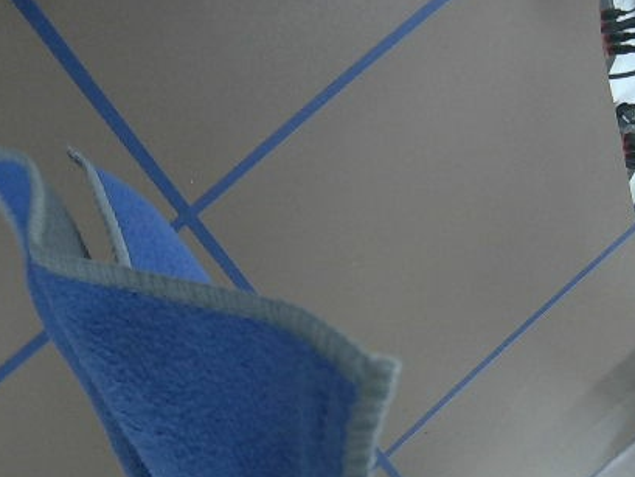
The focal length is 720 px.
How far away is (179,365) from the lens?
15.0 cm

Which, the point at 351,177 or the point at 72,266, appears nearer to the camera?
the point at 72,266

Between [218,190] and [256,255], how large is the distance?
7.1 centimetres

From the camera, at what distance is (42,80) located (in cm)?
43.3

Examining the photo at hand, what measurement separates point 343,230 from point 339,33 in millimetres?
165

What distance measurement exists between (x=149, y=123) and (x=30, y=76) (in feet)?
0.272

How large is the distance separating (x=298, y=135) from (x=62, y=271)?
1.326 ft

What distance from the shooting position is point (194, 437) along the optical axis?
0.502 feet

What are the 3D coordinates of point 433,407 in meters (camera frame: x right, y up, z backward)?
(0.127, -0.185, -0.793)

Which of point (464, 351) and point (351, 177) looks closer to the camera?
point (351, 177)

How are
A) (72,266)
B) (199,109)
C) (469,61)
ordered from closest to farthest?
1. (72,266)
2. (199,109)
3. (469,61)

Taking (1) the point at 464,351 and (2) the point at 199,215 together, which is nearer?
(2) the point at 199,215

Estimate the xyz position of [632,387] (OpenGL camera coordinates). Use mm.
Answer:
(439, -208, -1025)

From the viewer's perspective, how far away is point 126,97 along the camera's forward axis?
466 mm

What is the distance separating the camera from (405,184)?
0.633 metres

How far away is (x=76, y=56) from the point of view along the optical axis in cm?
43.9

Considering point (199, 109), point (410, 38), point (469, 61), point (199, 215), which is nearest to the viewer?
point (199, 109)

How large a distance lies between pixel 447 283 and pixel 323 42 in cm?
29.1

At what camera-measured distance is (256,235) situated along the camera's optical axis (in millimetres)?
568

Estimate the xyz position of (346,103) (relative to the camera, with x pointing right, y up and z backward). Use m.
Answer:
(0.022, 0.104, -0.563)

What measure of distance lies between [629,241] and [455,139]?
0.338 meters

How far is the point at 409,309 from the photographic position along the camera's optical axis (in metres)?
0.703

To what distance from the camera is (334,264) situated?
2.054ft
